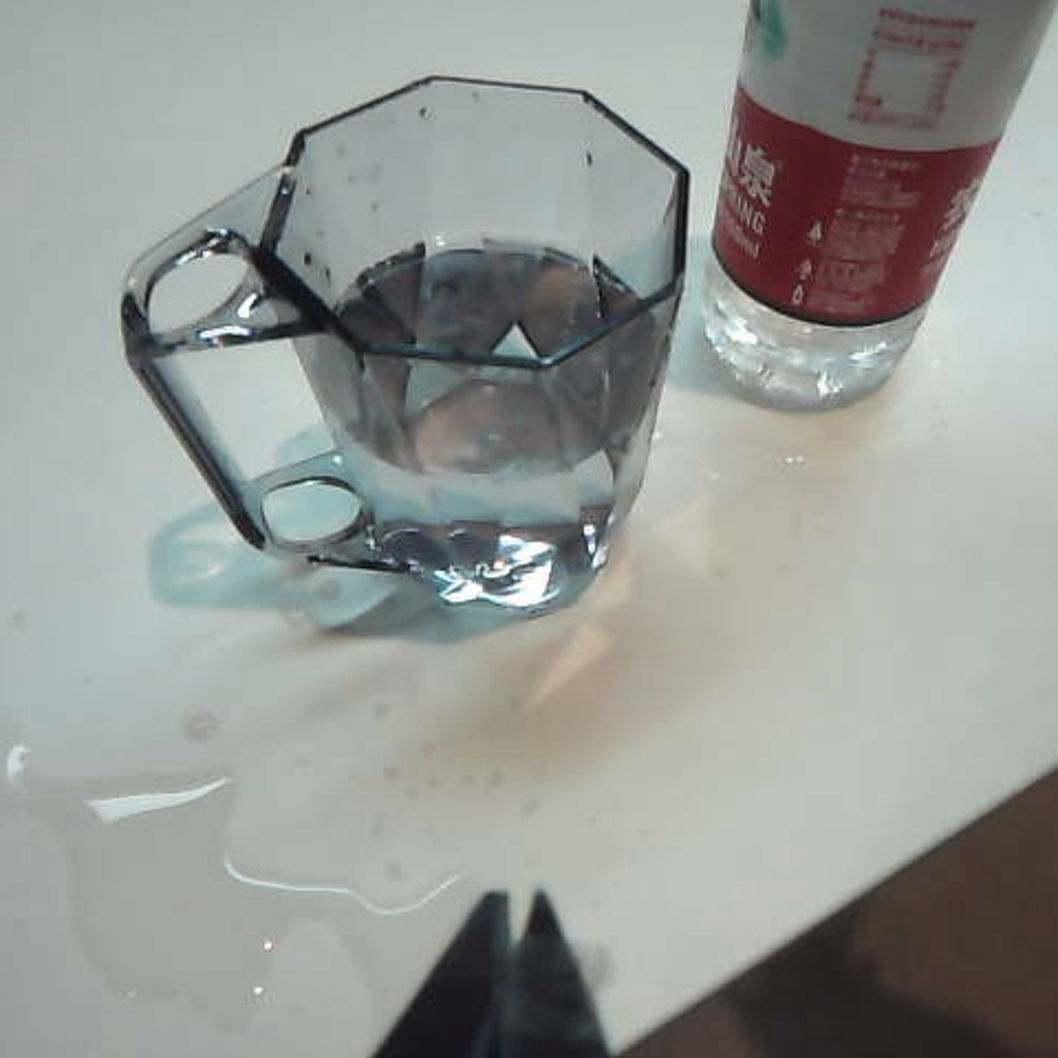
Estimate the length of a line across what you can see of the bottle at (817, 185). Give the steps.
Real size ≈ 6.1 cm
Opposite edges: (724, 169), (967, 212)
Size in pixels = √((967 - 724)² + (212 - 169)²) = 247 px
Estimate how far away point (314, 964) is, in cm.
20.9
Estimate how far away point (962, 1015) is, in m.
0.21
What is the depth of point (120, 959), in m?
0.21
